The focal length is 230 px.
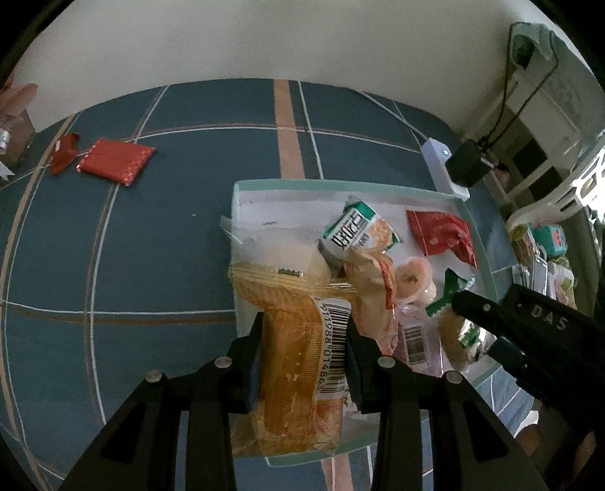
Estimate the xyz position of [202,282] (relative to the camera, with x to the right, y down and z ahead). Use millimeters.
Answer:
(-83, 20, 180)

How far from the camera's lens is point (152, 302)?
163mm

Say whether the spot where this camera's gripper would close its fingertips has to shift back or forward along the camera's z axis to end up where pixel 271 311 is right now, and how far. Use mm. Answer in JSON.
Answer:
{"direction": "back", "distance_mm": 25}

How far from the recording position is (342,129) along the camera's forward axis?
0.961 feet

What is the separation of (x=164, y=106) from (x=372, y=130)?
32.5 centimetres

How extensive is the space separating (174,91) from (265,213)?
0.299 metres

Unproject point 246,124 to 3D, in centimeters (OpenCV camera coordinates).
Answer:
(-7.2, -17.5, 25.8)

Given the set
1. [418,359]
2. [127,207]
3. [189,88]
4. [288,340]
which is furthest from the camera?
[189,88]

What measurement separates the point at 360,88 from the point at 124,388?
568 millimetres

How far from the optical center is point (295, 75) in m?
0.321

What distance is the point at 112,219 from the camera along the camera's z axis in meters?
0.178

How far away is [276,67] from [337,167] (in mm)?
244

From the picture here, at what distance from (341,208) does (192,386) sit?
0.205 m

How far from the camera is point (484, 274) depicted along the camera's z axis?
0.759 ft

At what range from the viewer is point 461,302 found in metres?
0.135

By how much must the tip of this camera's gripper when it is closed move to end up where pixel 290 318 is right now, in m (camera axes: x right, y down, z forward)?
(-0.005, -0.008, -0.030)

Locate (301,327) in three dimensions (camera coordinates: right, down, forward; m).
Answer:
(0.000, 0.030, 0.098)

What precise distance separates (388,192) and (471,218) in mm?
136

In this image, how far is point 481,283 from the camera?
23.4 cm

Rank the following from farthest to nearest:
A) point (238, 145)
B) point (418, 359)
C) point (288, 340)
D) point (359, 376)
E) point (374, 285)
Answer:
point (238, 145) → point (418, 359) → point (374, 285) → point (288, 340) → point (359, 376)

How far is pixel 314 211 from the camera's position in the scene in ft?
0.728

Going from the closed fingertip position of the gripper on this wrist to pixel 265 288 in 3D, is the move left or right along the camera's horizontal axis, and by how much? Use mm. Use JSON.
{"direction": "left", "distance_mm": 18}

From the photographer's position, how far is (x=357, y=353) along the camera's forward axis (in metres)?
0.085

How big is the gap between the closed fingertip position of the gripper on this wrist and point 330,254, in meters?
0.073

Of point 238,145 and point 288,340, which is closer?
point 288,340

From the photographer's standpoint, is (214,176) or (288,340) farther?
(214,176)

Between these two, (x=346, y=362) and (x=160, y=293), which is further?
(x=160, y=293)
